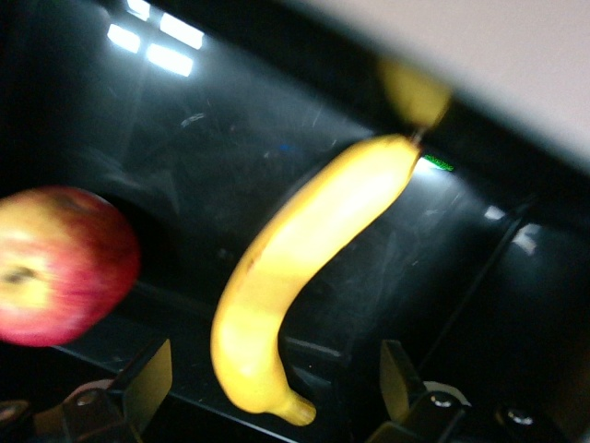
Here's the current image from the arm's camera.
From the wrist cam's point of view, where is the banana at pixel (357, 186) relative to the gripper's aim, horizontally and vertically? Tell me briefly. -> The offset is 3.8 cm right and 8.0 cm up.
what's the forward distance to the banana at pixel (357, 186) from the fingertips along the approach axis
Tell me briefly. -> 1.2 cm in the pointing direction.
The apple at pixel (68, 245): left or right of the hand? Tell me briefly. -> Left, that's it.
